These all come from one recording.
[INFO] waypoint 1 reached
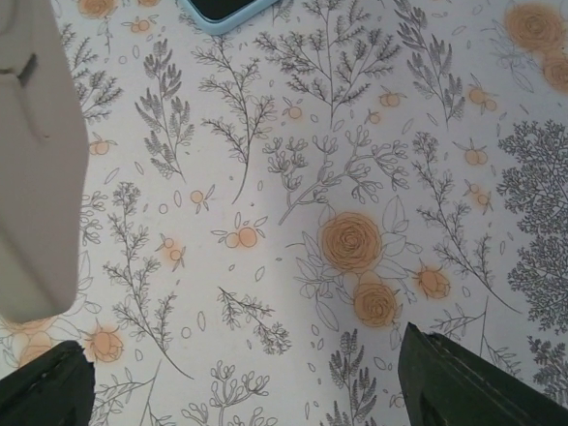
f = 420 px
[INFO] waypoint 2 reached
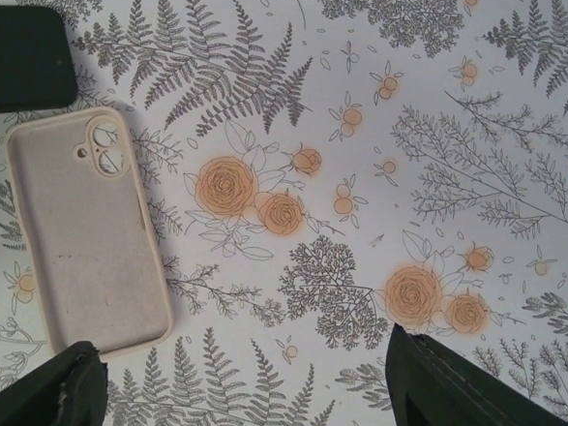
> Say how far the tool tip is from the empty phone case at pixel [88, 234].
0.196m.
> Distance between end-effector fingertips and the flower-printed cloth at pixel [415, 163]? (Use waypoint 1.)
0.225m.
